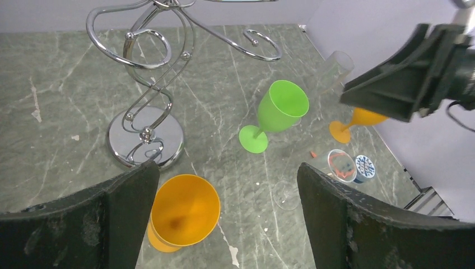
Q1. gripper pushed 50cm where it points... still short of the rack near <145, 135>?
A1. No

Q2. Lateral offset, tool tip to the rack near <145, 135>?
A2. The side offset from the fingertips to the rack near <145, 135> works out to 16.7cm to the left.

